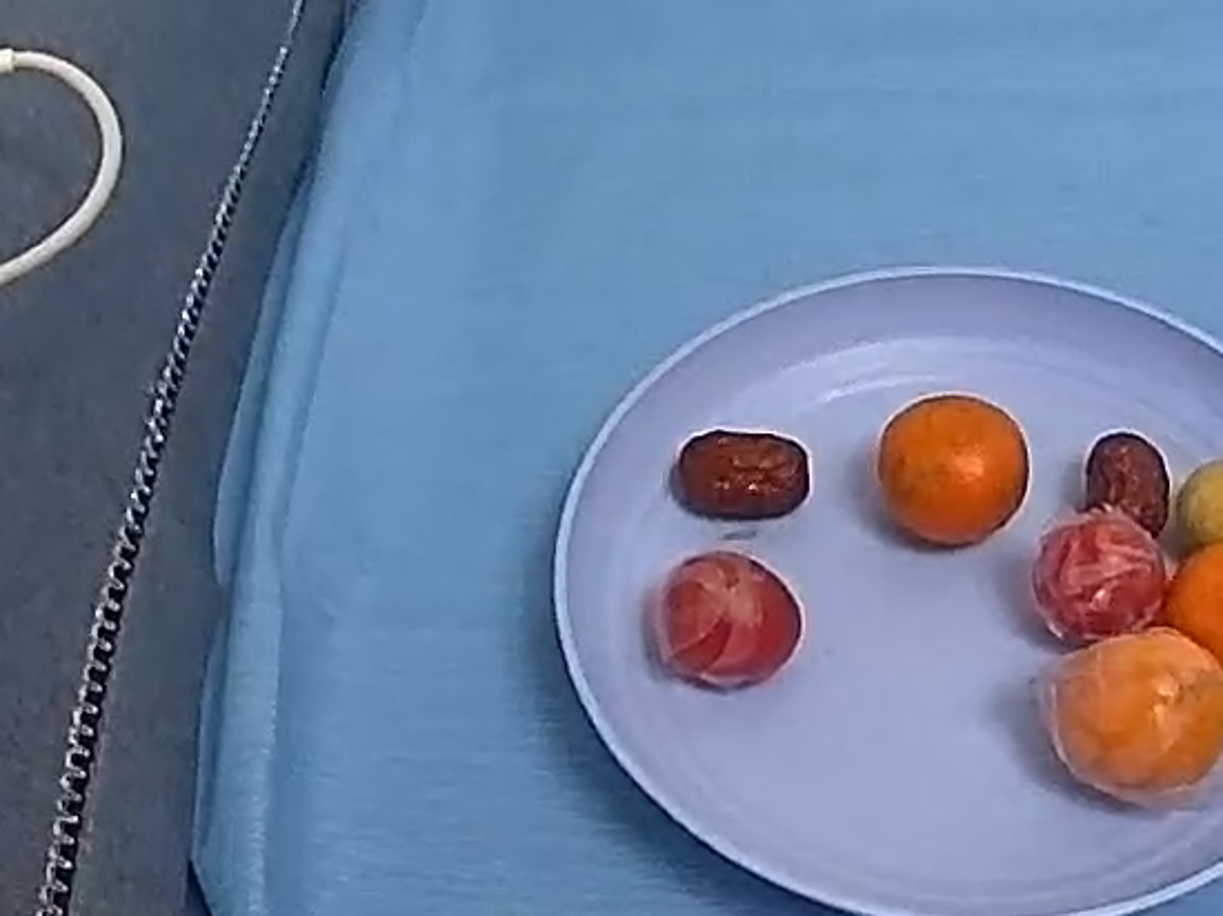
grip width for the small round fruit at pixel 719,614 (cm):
3.4
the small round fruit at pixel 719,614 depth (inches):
14.9
